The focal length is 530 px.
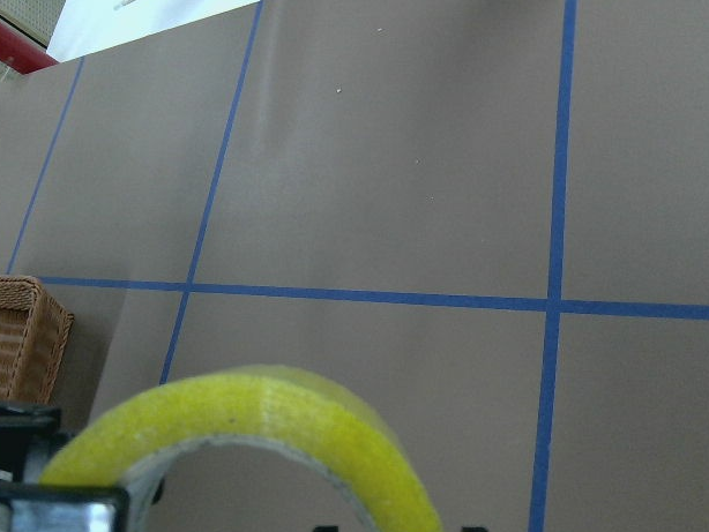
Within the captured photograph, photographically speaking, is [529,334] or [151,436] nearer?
[151,436]

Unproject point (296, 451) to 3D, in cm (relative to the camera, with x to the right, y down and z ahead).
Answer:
(-1.4, 4.4, 12.6)

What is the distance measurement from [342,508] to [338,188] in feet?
0.982

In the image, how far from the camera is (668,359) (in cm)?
35.9

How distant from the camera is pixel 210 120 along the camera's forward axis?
68.8 cm

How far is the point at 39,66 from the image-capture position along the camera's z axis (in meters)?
1.083

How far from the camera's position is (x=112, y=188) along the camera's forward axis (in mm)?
750

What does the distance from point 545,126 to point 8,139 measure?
0.952 meters

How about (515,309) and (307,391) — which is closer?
(307,391)

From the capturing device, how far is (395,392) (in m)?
0.446

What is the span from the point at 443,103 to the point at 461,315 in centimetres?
21.2

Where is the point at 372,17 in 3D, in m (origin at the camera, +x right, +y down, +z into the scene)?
(0.020, -0.280, 0.600)

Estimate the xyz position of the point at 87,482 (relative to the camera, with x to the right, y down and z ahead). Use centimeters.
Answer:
(-6.7, 5.4, 13.3)

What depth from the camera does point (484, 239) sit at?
1.478 ft

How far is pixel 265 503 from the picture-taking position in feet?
1.552

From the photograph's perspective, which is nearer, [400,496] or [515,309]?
[400,496]

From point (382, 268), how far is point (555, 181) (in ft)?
0.542

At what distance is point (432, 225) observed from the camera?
0.479 m

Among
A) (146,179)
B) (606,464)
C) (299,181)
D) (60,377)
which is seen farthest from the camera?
(146,179)

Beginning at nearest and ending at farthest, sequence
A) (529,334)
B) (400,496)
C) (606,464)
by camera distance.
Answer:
(400,496) → (606,464) → (529,334)

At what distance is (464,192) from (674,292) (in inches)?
7.20

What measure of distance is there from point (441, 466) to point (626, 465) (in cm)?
12.8

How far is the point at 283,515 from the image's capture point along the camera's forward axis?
46.1cm
